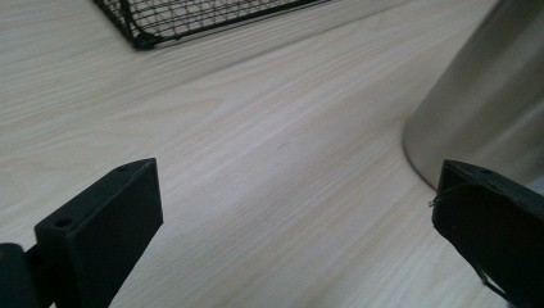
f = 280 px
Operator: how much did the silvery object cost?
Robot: can't tell from the photo
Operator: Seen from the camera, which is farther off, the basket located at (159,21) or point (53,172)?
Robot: The basket located at (159,21).
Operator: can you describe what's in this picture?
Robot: a robot gripper's two black fingers are over a light wood-grain surface, with part of a black wire mesh item at the top and a silvery metal cylinder on the right.
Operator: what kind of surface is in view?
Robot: a pale wood-grain tabletop
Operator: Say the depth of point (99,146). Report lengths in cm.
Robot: Approximately 16.8 cm.
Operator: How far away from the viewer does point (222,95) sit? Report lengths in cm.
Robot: Approximately 20.7 cm.
